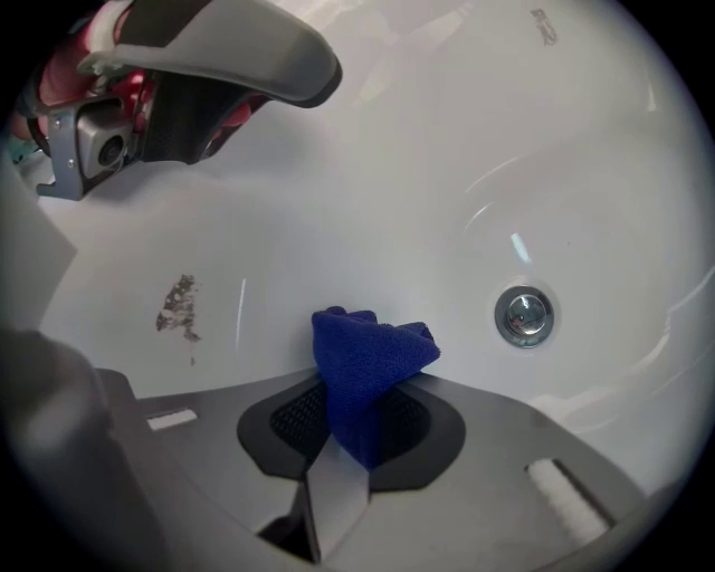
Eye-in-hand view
Estimate the camera's range to the surface at (365, 375).
Answer:
about 7.4 centimetres
How far off is the surface at (358, 372) from whoever took this picture?
Answer:
about 7.5 centimetres
What distance is the surface at (416, 393) from the camera at?
Answer:
about 6.4 centimetres
How far into the scene is the surface at (421, 390), counting from the camera?
Answer:
about 6.5 centimetres
In this image, is the surface at (307, 422) over 3 centimetres away from the camera?
Answer:
yep
Depth of the surface at (393, 390) from the viewer?
Answer:
about 7.2 centimetres
What's the depth to the surface at (380, 402)?
Answer:
about 7.6 centimetres
